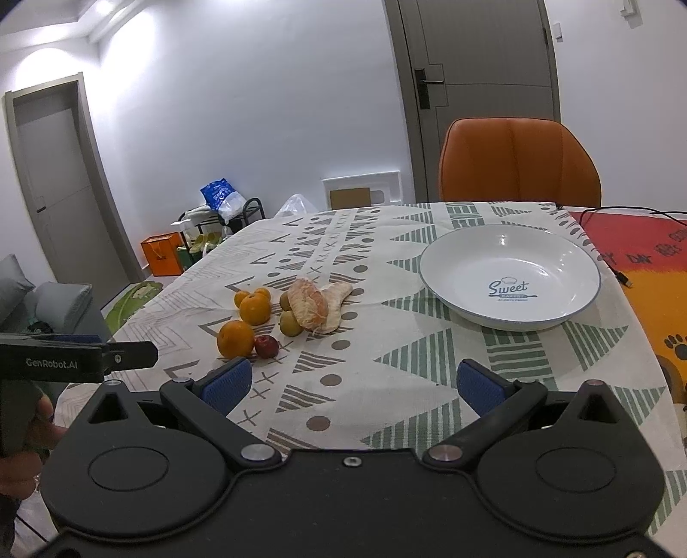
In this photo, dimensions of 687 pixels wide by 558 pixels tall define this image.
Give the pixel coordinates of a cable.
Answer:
[621, 277]

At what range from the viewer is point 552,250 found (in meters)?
0.34

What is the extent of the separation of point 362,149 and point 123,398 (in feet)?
6.03

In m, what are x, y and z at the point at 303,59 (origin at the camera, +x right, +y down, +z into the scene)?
(-0.278, -1.276, 1.485)

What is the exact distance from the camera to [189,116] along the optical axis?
1.78 meters

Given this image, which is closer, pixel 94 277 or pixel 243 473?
pixel 243 473

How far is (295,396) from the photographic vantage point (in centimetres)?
26.0

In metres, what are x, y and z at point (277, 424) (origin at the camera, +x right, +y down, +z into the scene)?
(-0.061, 0.114, 0.237)

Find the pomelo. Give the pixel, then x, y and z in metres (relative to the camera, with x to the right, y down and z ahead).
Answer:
(307, 304), at (-0.046, 0.021, 0.328)

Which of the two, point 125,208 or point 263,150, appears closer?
point 263,150

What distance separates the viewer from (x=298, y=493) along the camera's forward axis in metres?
0.05

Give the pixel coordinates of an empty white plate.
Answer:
[464,296]

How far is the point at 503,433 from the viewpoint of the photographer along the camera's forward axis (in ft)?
0.20

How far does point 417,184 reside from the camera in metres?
1.75

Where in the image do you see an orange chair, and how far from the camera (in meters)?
(520, 163), 0.756 meters

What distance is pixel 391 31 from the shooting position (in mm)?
1308

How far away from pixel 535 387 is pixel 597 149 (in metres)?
1.52

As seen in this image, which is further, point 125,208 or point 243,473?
point 125,208

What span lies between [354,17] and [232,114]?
3.181 feet

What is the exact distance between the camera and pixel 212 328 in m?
0.38

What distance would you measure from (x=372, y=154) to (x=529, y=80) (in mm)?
1011
